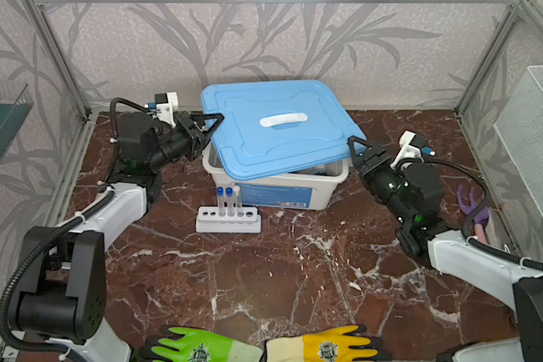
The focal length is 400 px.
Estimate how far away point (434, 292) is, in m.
0.892
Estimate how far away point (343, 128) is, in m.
0.904
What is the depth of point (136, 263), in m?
0.931
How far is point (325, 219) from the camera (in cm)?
100.8
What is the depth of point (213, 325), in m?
0.840
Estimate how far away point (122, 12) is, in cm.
103.0
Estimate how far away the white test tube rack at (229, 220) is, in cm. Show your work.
Opposite edges: (196, 220), (262, 220)
Physical size ≈ 16.3 cm
Size in the image = 262 - 196 = 66 px
Depth = focal length · physical size / size in the image = 400 · 16.3 / 66 = 98.8 cm
